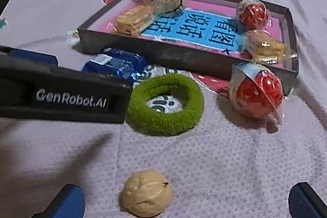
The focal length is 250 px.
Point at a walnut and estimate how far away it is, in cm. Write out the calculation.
Position in the image: (146, 193)
Edge pixels: (124, 184), (169, 203)
Size in the image = sqrt((169 - 124)**2 + (203 - 184)**2) = 49 px
True size ~ 3.4 cm
Depth = focal length * true size / size in the image = 250 * 3.4 / 49 = 17.3 cm
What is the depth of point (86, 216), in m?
0.158
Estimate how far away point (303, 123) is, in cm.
24.9
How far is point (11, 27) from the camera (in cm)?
35.0
